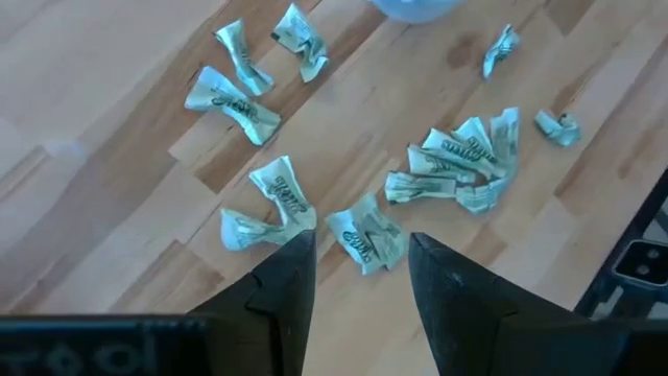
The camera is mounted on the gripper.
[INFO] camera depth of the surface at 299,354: 3.4 inches.
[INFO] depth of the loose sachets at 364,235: 10.2 inches.
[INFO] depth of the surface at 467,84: 11.6 inches.
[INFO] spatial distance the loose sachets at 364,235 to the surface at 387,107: 4.1 inches.
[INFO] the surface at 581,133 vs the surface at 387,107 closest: The surface at 387,107.
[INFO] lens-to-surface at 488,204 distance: 11.3 inches.
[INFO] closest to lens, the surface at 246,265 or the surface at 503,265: The surface at 246,265.
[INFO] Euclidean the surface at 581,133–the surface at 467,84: 5.4 inches.
